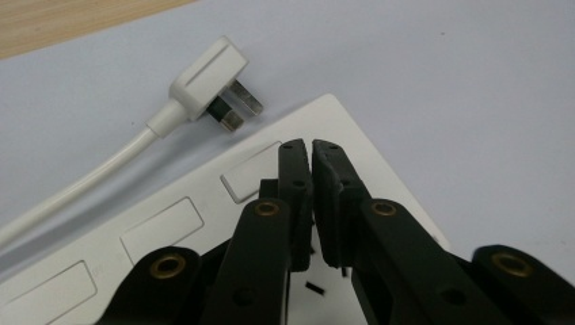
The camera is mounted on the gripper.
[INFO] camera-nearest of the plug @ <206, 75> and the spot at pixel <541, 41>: the plug @ <206, 75>
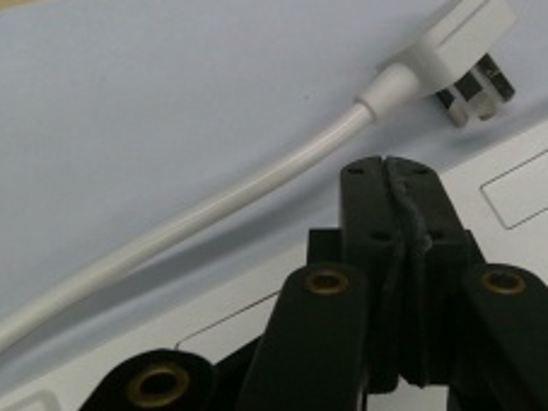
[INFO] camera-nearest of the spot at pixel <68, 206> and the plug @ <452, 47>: the plug @ <452, 47>
